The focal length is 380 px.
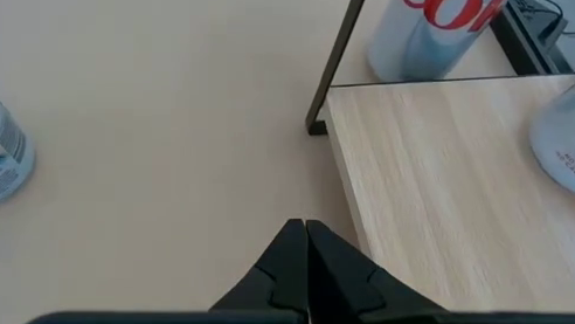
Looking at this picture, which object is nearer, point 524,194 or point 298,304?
point 298,304

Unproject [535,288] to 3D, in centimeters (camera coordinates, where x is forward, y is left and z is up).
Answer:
(20.2, -13.0, -6.7)

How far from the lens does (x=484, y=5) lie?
0.225 meters

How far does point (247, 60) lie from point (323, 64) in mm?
62

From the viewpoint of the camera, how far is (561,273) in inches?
8.19

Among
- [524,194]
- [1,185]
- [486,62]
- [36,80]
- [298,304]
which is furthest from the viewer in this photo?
[486,62]

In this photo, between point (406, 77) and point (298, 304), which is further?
point (406, 77)

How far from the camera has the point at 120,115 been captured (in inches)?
10.15

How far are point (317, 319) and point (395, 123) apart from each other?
173mm

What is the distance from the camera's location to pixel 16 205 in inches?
8.55

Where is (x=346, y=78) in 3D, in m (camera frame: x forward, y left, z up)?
(0.311, -0.047, 0.067)

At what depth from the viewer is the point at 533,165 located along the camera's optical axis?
23.8 cm

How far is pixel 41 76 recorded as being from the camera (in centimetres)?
26.1

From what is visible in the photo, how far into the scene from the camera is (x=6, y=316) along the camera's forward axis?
19.0cm

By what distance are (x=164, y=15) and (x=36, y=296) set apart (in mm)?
224

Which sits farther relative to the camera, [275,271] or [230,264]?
[230,264]

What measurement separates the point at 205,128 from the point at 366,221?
130 mm

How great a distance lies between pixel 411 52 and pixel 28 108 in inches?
10.42

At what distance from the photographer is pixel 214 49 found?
0.300m

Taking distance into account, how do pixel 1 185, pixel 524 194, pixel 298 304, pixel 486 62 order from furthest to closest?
pixel 486 62
pixel 524 194
pixel 1 185
pixel 298 304

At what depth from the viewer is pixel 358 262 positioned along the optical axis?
7.7cm

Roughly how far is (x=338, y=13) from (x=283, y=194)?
18.5 centimetres

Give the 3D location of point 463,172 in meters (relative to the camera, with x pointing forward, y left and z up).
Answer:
(0.228, -0.104, -0.006)
